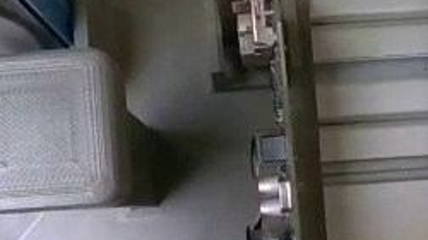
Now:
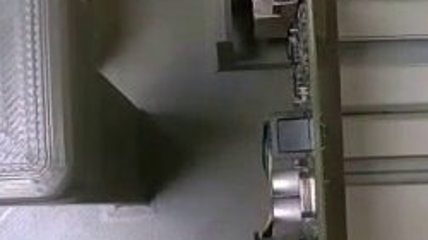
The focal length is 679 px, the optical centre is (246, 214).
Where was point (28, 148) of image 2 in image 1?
[89, 171]
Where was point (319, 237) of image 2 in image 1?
[295, 228]
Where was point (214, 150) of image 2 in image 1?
[213, 158]
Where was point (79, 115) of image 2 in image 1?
[120, 148]
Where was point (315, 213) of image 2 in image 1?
[291, 209]
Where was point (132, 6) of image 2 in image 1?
[140, 40]
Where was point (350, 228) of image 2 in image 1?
[329, 221]
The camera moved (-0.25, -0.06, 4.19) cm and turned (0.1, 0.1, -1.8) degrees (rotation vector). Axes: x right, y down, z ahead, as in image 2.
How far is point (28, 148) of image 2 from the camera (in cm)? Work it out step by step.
In image 1: (89, 171)
Lens distortion: small
Corrected for the turn = (89, 171) rotated by (-0.1, -0.1, 1.8) degrees = (89, 167)
Parallax in x = 89 - 28 = 61 px
Pixels from centre = 89 - 246 = -157 px
Depth = (focal length × move right - pixels from centre × move ahead) / parallax = (679 × (-0.25) - (-157) × 4.19) / 61 = (-169.75 - (-657.83)) / 61 = 488.08 / 61 = 8.0 cm
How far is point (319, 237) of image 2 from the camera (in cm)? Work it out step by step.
In image 1: (295, 228)
Lens distortion: small
Corrected for the turn = (295, 228) rotated by (-0.1, -0.1, 1.8) degrees = (293, 231)
Parallax in x = 293 - 319 = -26 px
Pixels from centre = 293 - 246 = 47 px
Depth = (focal length × move right - pixels from centre × move ahead) / parallax = (679 × (-0.25) - 47 × 4.19) / (-26) = (-169.75 - 196.93) / (-26) = -366.68 / (-26) = 14.1 cm
